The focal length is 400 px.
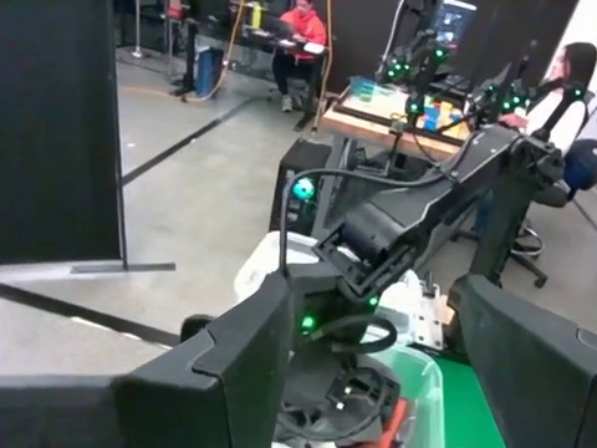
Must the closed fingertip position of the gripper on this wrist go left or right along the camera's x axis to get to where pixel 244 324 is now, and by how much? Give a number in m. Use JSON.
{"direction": "left", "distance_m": 0.031}

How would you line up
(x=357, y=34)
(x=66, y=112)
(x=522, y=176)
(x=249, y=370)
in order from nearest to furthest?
(x=249, y=370) < (x=522, y=176) < (x=66, y=112) < (x=357, y=34)

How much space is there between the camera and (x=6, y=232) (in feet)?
5.62

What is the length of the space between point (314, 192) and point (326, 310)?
1.77 metres

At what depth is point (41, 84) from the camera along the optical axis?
1436 millimetres

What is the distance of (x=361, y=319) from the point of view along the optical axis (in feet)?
1.28

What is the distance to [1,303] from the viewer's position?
1.69 m

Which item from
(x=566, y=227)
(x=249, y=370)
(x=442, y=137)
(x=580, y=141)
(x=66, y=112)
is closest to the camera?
(x=249, y=370)

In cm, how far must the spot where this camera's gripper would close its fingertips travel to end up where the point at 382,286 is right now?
27.4

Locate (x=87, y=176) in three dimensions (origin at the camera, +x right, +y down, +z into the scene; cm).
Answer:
(-81.2, -18.5, 164.4)

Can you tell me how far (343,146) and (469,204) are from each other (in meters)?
1.48

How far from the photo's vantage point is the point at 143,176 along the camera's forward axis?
2.71 m

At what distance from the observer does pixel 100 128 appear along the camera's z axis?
1.55 meters

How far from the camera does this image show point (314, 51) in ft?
11.88

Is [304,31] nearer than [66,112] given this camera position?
No

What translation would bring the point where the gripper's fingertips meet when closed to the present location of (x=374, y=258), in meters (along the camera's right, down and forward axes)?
(0.051, 0.012, 0.267)

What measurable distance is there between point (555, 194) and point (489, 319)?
258.8 centimetres

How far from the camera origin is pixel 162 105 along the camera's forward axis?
3.83 metres

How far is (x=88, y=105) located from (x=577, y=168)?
2.45 metres

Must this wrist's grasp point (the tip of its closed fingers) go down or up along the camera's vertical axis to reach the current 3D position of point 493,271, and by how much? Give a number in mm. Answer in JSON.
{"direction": "down", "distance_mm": 54}

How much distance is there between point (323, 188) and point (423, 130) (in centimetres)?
56.3

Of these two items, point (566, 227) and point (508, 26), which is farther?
point (508, 26)

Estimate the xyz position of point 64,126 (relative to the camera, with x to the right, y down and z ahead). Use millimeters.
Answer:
(-832, -349, 1522)

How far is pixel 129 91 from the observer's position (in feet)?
13.05

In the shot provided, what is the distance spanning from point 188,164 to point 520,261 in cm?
238.2

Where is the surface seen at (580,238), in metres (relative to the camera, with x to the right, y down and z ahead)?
(2.315, 0.117, 3.075)
